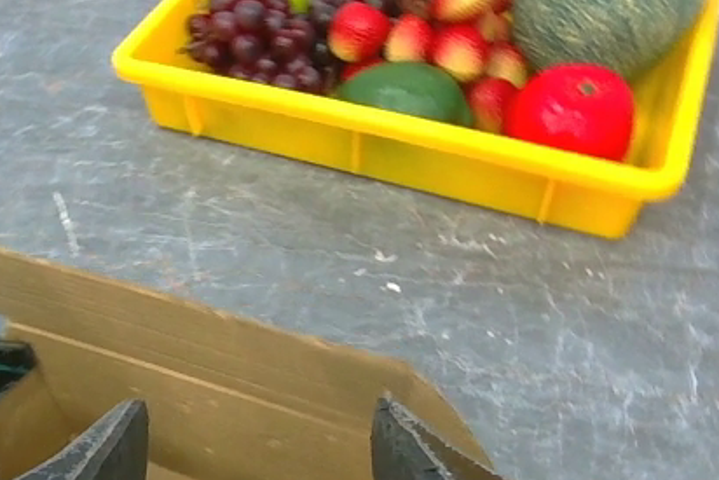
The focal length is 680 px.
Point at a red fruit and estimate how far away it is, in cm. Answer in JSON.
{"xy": [575, 107], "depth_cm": 39.0}
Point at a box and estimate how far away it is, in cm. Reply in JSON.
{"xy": [260, 409], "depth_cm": 25.8}
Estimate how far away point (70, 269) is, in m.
0.239
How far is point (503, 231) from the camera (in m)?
0.432
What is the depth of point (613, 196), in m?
0.384
